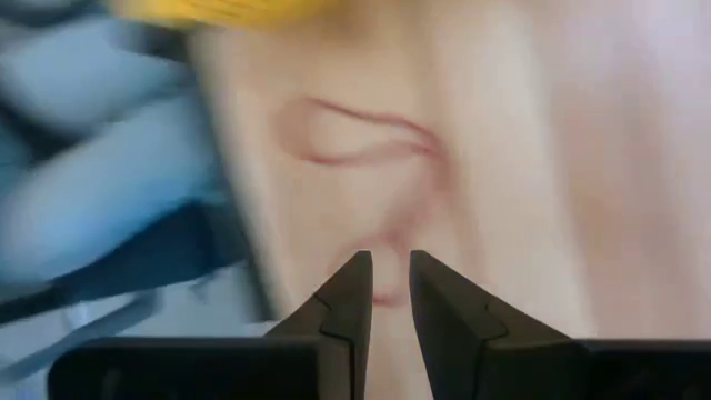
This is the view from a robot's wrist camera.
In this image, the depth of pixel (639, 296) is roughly 14.0 centimeters.
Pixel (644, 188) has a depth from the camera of 13.4 centimeters.
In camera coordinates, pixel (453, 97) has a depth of 14.9 centimeters.
